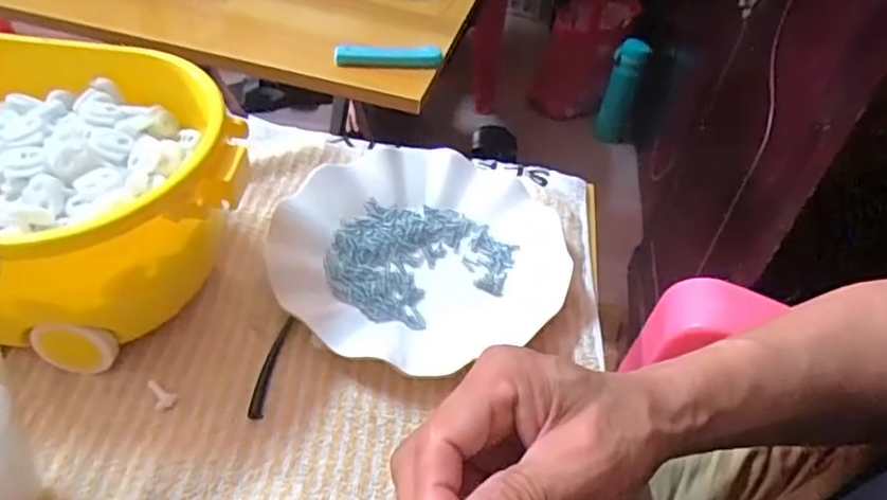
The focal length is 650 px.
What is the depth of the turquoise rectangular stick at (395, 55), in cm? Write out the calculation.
Edges: (333, 55), (443, 57)
True span ≈ 10.2 cm
Span in pixels = √((443 - 333)² + (57 - 55)²) = 110 px
Depth = focal length · true span / span in pixels = 650 · 10.2 / 110 = 60.3 cm
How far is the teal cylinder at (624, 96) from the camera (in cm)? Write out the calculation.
Edges: (637, 38), (605, 142)
True span ≈ 23.7 cm
Span in pixels = √((637 - 605)² + (142 - 38)²) = 109 px
Depth = focal length · true span / span in pixels = 650 · 23.7 / 109 = 141.3 cm
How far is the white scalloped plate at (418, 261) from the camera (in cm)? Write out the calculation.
Edges: (265, 261), (573, 261)
True span ≈ 19.8 cm
Span in pixels = 573 - 265 = 308 px
Depth = focal length · true span / span in pixels = 650 · 19.8 / 308 = 41.8 cm
